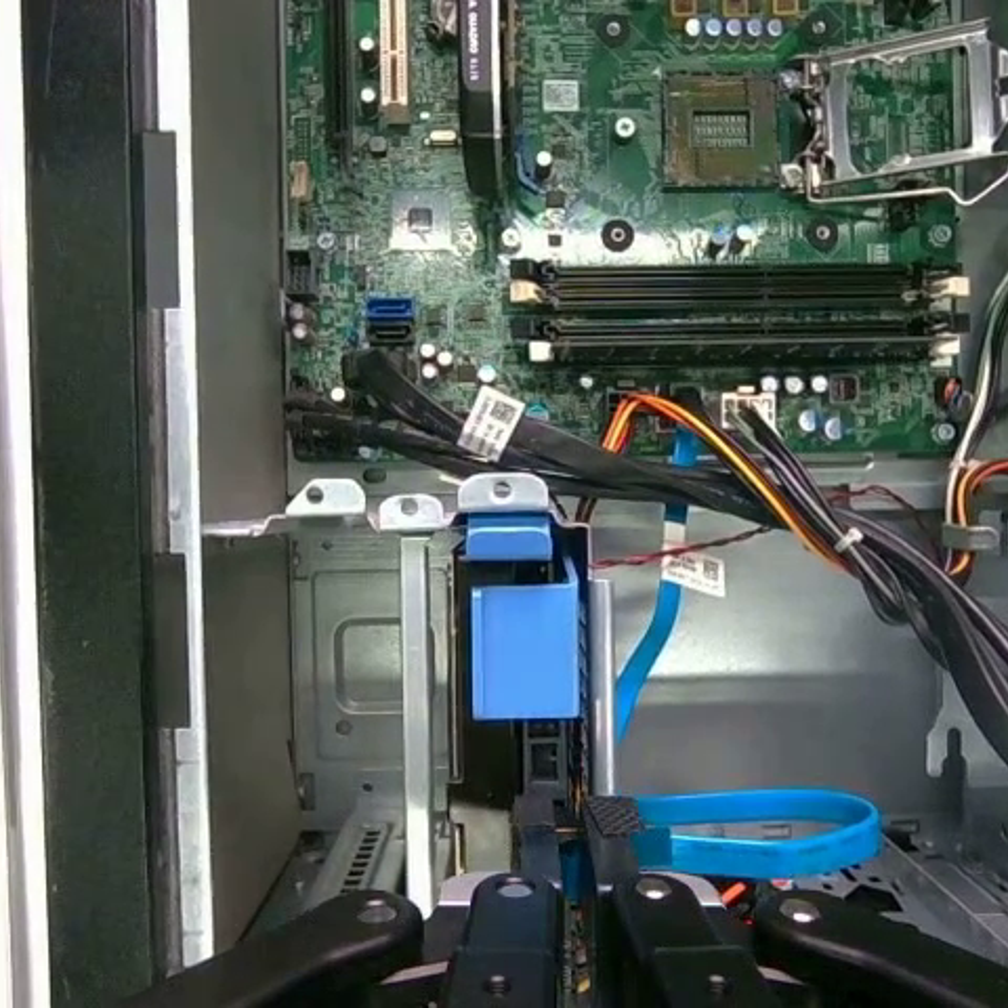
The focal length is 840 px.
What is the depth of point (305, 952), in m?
0.097
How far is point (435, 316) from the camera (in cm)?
30.1
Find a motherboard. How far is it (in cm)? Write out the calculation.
Position in the image: (551, 208)
Edge pixels: (286, 227), (956, 227)
Span in the image = 956 - 286 = 670 px
Real span ≈ 24.5 cm
Distance = focal length · real span / span in the image = 840 · 24.5 / 670 = 30.7 cm
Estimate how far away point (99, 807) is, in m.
0.146
